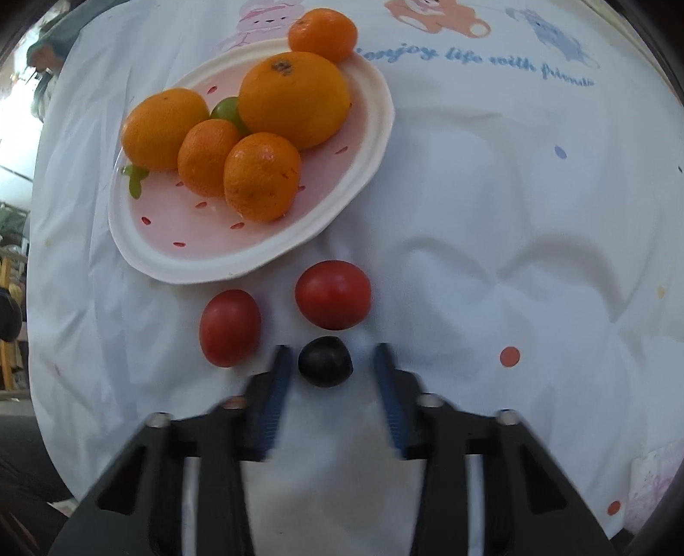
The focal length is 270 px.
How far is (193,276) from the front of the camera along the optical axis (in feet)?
0.361

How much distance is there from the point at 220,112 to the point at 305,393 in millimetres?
168

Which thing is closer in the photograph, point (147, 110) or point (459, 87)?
point (147, 110)

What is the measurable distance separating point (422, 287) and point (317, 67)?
0.406 feet

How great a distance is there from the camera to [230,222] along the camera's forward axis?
0.461 ft

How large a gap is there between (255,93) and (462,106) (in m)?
0.121

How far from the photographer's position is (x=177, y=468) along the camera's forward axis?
1.95 inches

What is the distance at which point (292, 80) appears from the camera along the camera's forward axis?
10.1cm

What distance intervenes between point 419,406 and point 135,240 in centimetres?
17.1

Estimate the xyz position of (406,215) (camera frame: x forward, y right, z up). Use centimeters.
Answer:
(12.4, 3.1, 3.0)

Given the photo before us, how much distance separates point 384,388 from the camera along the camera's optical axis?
0.298ft

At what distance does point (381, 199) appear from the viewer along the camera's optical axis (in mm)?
127

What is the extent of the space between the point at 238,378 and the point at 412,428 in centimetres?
9.4

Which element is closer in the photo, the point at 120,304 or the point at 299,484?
the point at 299,484

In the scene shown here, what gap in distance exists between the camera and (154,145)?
0.117m

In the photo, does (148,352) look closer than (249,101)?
No

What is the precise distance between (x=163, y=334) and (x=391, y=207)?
147mm

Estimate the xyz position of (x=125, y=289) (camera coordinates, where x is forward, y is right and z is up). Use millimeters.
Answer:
(134, -144, -6)

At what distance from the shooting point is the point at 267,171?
0.350 ft

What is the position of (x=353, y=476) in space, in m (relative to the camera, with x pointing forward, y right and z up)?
(0.101, 0.006, -0.094)

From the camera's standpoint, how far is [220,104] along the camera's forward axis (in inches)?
5.14
